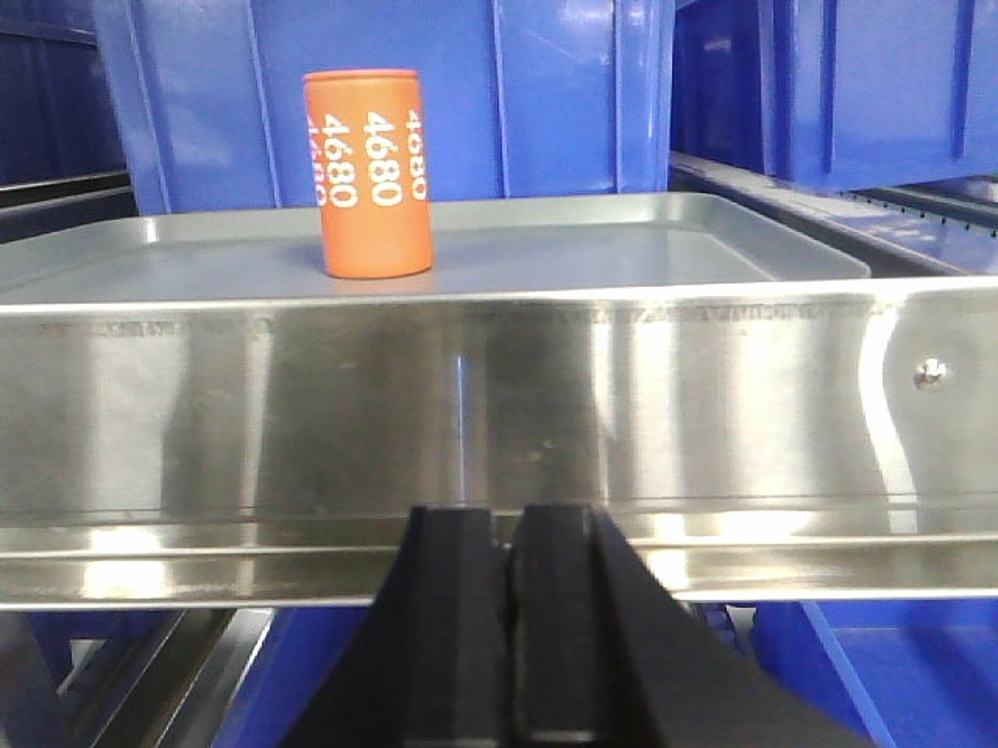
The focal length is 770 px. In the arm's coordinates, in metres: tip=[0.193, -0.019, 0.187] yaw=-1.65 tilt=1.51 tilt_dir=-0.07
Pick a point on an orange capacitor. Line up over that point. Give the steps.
Orange capacitor: pixel (371, 173)
Where the gripper would land: (498, 541)
Offset right in the picture ~ -0.047 m
Offset up in the picture ~ 0.211 m
Picture right, in the arm's axes = (cos(yaw), sin(yaw)) = (cos(-1.65), sin(-1.65)) = (-0.079, -0.997)
Picture up, in the arm's axes = (-sin(yaw), cos(yaw)) = (0.997, -0.079)
Move = offset right * picture right + offset up * picture up = -0.047 * (-0.079, -0.997) + 0.211 * (0.997, -0.079) = (0.214, 0.030) m
New position = tip + move = (0.193, -0.019) + (0.214, 0.030) = (0.407, 0.011) m
Distance to move = sqrt(0.214**2 + 0.030**2) = 0.216 m
Lined up before moving (within 0.02 m)? 0.216 >= 0.02, so no
